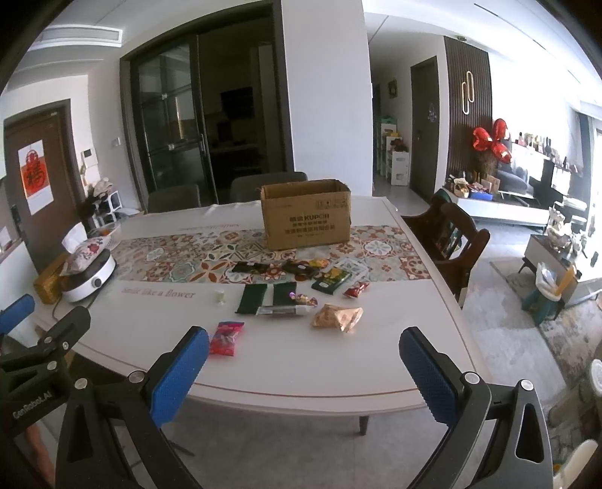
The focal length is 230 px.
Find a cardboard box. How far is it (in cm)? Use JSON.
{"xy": [310, 213], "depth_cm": 58.7}
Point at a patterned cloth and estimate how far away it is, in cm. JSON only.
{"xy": [379, 253], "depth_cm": 59.7}
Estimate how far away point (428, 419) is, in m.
0.74
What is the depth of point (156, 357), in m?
0.35
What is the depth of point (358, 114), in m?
1.40
